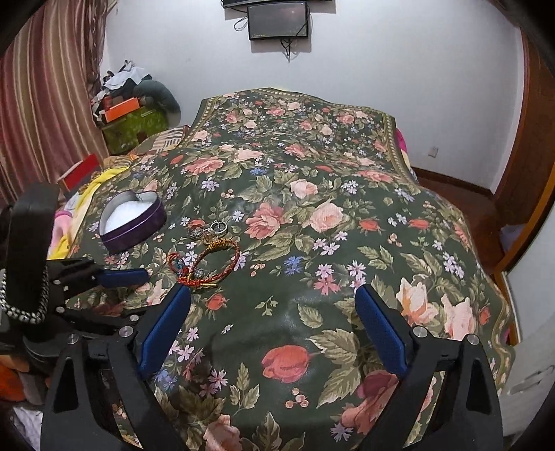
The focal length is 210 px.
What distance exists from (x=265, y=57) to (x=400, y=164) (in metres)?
1.227

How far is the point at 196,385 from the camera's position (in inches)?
4.26

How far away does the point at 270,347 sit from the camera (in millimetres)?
117

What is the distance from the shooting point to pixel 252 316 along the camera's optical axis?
0.449ft

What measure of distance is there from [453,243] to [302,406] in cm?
19.3

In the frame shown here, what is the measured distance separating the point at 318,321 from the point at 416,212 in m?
0.169

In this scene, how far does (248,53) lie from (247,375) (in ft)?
5.528

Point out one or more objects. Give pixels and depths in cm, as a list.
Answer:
- floral bedspread [312, 208]: 23.5 cm
- jewelry [208, 257]: 22.6 cm

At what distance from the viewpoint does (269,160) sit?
32.8 cm

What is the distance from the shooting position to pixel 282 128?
0.602 m

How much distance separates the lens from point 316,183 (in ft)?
0.901

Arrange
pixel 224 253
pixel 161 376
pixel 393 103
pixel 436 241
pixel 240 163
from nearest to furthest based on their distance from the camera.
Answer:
pixel 161 376, pixel 436 241, pixel 224 253, pixel 240 163, pixel 393 103

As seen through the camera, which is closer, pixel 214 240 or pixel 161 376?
pixel 161 376

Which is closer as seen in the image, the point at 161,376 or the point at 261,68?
the point at 161,376

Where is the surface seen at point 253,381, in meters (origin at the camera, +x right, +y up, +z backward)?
(-0.010, -0.093, -0.106)

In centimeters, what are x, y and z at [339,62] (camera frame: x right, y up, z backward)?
(45.7, 110.9, -105.5)

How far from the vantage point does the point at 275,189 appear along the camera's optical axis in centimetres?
27.1

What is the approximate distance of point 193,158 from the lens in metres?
0.343
